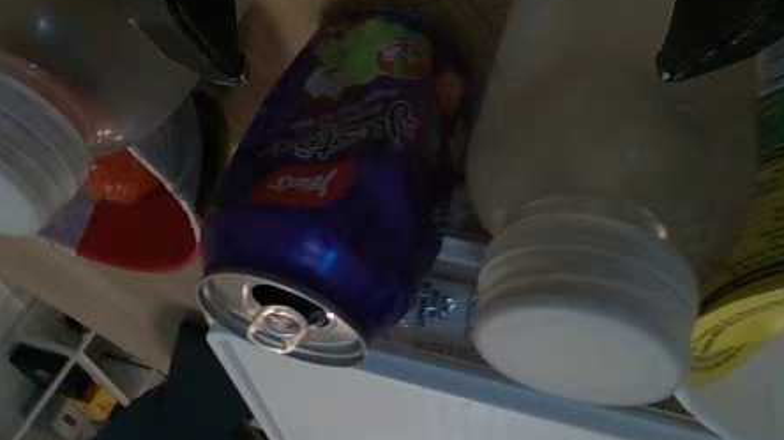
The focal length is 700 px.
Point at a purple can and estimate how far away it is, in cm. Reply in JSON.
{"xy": [327, 181], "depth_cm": 18.2}
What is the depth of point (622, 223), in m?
0.118
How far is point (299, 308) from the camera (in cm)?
18.2
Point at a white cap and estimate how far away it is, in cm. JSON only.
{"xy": [585, 329], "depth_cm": 11.4}
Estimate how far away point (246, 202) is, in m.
0.182
